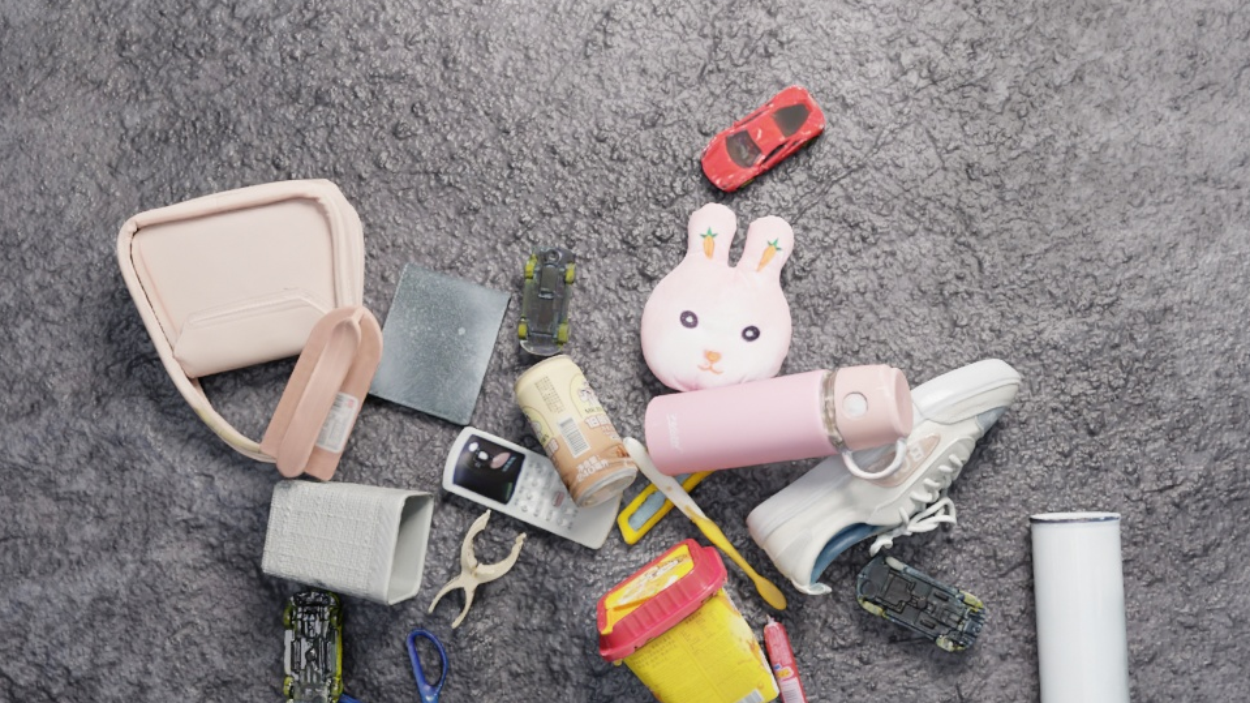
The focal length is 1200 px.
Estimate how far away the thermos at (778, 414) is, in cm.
91.9
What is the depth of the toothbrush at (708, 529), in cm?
98.2
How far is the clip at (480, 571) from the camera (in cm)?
100.2
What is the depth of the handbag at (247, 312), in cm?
101.2
